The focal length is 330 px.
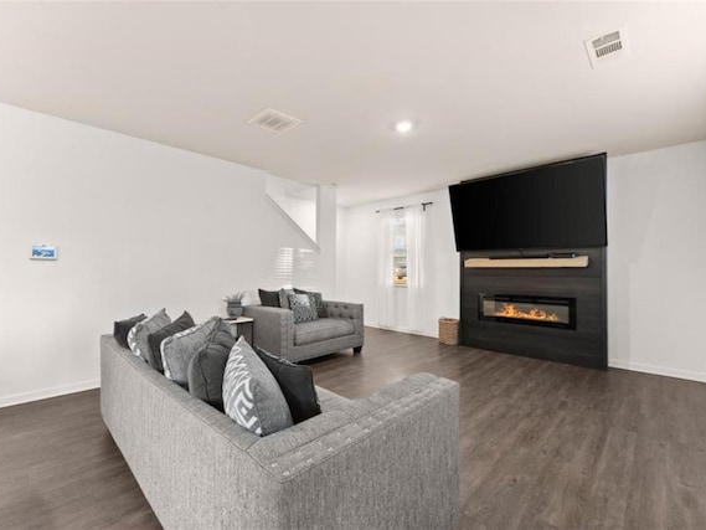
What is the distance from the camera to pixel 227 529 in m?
0.89

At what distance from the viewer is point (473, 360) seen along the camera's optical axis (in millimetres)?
4267

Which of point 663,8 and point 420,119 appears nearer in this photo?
point 663,8

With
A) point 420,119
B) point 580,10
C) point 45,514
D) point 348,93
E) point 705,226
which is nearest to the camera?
point 45,514

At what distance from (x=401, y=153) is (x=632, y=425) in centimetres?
325

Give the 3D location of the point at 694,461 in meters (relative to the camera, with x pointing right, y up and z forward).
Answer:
(2.07, -1.19, 2.10)

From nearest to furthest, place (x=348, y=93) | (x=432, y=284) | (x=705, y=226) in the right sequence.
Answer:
(x=348, y=93), (x=705, y=226), (x=432, y=284)

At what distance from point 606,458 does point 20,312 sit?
180 inches

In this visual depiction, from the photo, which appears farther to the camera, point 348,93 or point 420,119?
point 420,119

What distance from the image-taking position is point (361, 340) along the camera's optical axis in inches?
180

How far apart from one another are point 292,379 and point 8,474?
197 cm

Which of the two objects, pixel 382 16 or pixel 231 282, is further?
pixel 231 282

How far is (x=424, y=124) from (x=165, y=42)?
2181mm

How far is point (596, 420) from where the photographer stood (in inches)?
102

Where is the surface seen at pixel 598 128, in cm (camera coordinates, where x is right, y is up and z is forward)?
(237, 132, 330)

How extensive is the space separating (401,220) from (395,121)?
3.28 meters

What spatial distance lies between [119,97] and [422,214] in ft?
15.1

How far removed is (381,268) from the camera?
6529 millimetres

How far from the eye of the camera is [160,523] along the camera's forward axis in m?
1.42

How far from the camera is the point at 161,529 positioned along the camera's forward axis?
4.79 feet

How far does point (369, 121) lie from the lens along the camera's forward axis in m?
3.08

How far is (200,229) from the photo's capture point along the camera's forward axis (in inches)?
155

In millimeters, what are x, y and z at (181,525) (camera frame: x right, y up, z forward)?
(-608, -921, 1144)
